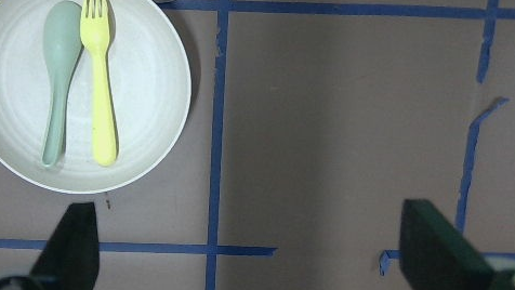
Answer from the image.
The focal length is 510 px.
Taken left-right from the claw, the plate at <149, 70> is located 7.5 centimeters to the left.
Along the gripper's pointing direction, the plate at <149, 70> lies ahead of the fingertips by 30.9 centimeters.
